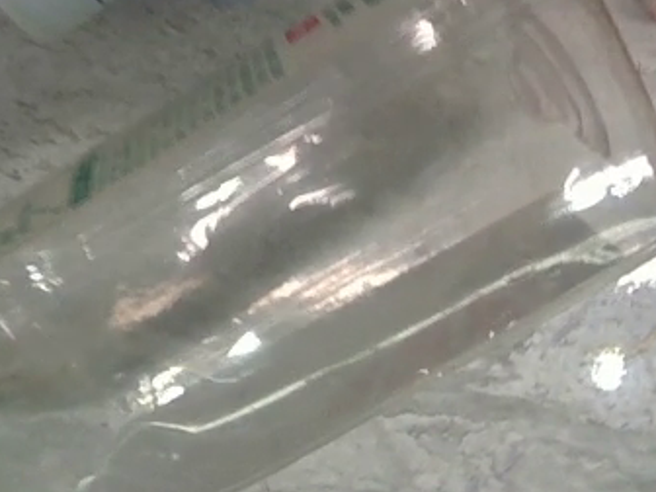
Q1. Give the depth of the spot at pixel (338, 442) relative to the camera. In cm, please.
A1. 19.8 cm

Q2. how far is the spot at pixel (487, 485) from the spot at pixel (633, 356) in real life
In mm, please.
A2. 51 mm

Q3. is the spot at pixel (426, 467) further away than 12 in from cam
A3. no

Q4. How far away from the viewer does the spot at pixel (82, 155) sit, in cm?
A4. 15.9 cm

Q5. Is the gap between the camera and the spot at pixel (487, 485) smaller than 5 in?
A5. no

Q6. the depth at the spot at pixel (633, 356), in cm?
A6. 20.4 cm

